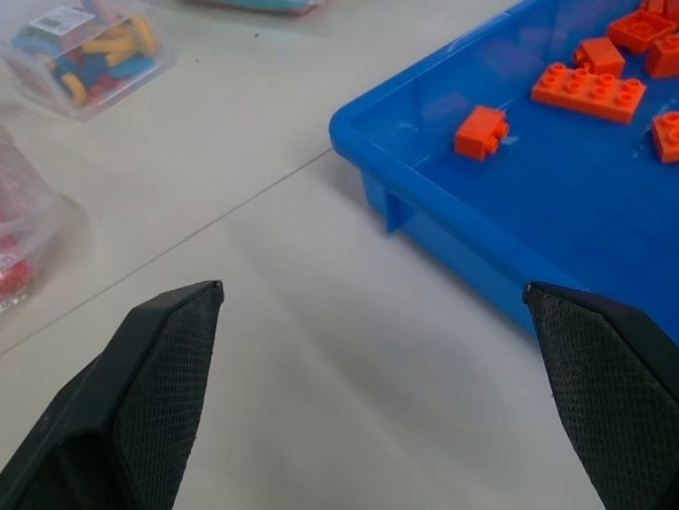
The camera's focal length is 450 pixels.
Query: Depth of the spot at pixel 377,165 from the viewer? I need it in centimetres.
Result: 21.6
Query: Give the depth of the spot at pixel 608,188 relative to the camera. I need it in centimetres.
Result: 24.7
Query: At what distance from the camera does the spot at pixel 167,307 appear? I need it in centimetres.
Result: 7.6
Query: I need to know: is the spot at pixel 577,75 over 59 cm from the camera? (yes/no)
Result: no
